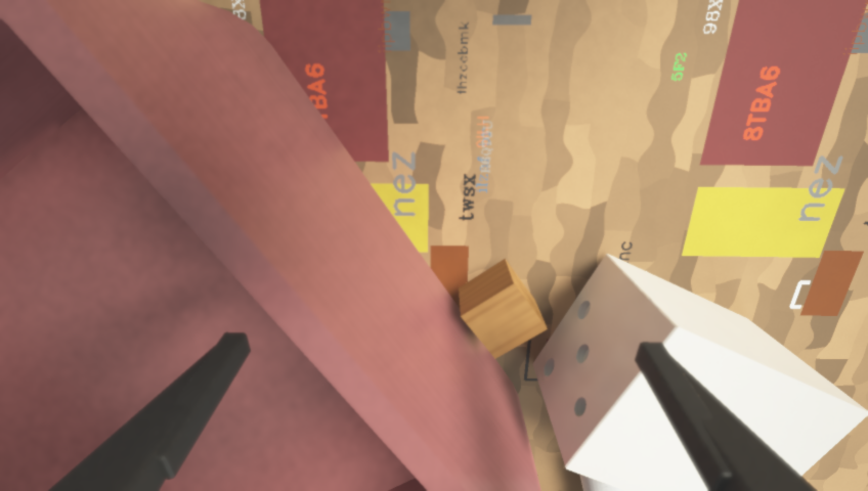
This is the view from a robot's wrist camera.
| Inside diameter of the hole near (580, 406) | 0.3 in |
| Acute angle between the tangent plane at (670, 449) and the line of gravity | 90 deg |
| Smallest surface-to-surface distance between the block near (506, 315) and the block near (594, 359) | 0.7 in |
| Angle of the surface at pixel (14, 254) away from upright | 90 deg |
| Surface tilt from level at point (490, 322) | 0 deg |
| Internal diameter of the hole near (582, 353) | 0.3 in |
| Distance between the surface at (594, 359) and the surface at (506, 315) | 1.4 in |
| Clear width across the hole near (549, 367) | 0.3 in |
